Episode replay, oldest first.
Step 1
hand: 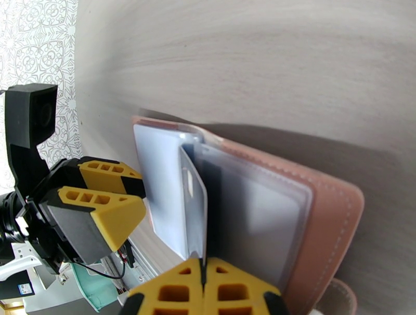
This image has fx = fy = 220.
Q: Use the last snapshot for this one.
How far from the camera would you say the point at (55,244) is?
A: Measured from the camera, the point at (55,244) is 127 millimetres away.
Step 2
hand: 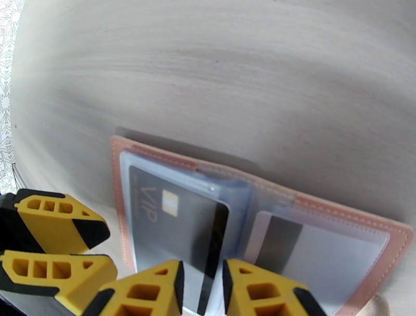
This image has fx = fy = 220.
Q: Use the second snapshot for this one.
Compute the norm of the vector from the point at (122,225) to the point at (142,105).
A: The distance of the point at (122,225) from the point at (142,105) is about 87 millimetres.
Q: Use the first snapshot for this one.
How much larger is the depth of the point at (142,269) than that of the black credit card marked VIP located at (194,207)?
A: Along the optical axis, the point at (142,269) is offset behind the black credit card marked VIP located at (194,207) by 209 millimetres.
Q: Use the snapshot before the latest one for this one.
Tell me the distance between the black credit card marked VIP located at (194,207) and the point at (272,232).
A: Straight-line distance, the black credit card marked VIP located at (194,207) to the point at (272,232): 39 millimetres.
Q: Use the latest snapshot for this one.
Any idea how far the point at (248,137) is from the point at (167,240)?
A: A straight line from the point at (248,137) to the point at (167,240) would be 64 millimetres long.
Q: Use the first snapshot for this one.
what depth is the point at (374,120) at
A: From the lens, the point at (374,120) is about 47 millimetres away.
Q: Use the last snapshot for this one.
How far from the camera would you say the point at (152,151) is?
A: The range from the camera to the point at (152,151) is 108 millimetres.
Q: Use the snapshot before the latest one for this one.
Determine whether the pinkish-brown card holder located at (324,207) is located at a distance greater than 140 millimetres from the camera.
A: No
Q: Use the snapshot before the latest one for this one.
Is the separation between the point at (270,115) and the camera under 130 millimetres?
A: Yes
